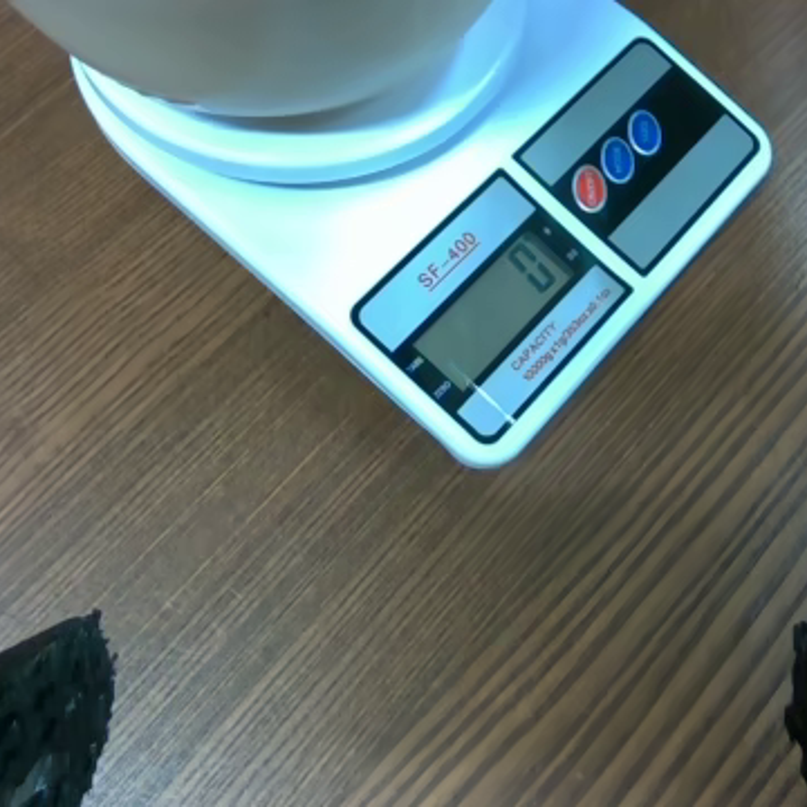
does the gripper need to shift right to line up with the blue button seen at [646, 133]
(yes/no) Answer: yes
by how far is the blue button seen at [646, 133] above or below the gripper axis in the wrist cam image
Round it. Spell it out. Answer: up: five centimetres
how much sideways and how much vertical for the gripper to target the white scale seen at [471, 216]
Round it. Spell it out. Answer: right: zero centimetres and up: three centimetres
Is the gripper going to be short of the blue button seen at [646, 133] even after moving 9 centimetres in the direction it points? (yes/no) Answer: yes
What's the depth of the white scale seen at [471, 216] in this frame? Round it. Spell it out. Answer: twenty-two centimetres
